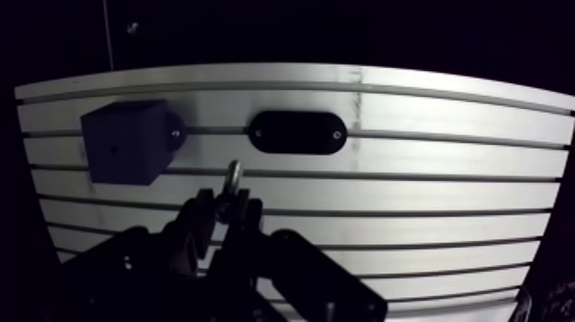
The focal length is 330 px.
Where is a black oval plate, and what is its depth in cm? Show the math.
Pixel: (295, 133)
Opposite edges: (295, 153), (296, 110)
Size in pixels = sqrt((296 - 295)**2 + (153 - 110)**2) = 43 px
True size ~ 4.5 cm
Distance from the camera = focal length * true size / size in pixels = 330 * 4.5 / 43 = 34.5 cm
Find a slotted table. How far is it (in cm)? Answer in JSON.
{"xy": [427, 188], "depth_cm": 37.1}
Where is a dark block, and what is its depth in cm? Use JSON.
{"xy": [124, 143], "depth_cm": 29.4}
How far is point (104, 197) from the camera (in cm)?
40.0
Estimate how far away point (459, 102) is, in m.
0.33
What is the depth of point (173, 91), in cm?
34.5
